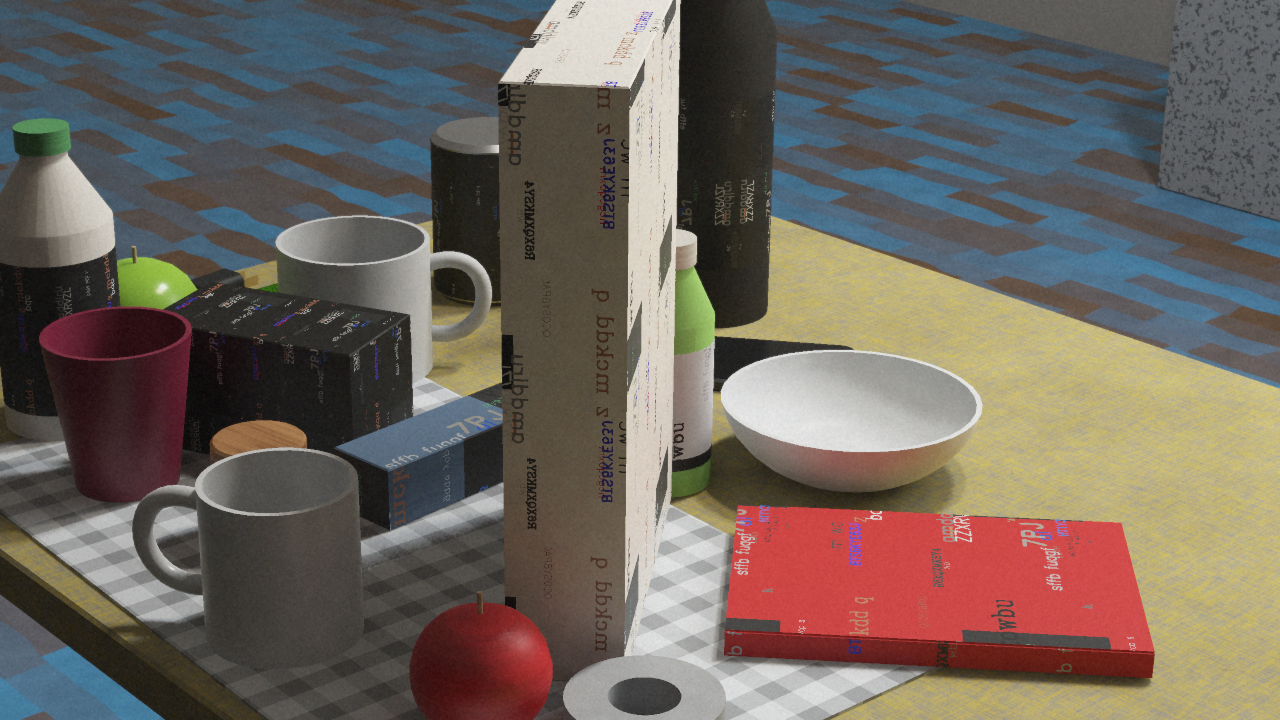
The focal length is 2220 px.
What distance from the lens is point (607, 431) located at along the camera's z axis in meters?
0.958

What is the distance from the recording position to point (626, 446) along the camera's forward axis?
96.0cm

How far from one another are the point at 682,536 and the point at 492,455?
0.387 feet

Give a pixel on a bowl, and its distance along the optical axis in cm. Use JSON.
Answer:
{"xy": [850, 417], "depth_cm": 127.0}

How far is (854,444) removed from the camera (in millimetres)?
1250

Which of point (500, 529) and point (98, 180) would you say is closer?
point (500, 529)

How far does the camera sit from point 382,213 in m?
3.608

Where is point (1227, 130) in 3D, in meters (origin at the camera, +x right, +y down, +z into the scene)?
(0.965, -0.377, 3.646)

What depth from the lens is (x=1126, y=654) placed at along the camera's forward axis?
3.324 ft

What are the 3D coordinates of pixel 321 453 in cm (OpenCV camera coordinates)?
(-15.1, 4.4, 104.9)

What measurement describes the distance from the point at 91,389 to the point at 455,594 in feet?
0.733

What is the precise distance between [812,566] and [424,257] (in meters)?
0.352

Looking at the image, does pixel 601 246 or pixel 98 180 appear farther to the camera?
pixel 98 180

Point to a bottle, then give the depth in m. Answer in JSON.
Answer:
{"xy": [47, 266], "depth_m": 1.209}

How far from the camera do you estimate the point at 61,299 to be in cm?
121.8

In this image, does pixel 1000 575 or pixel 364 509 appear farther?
pixel 364 509

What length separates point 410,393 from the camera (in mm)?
1245

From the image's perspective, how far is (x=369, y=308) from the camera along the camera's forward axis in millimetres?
1237

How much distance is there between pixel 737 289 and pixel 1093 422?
0.827 ft
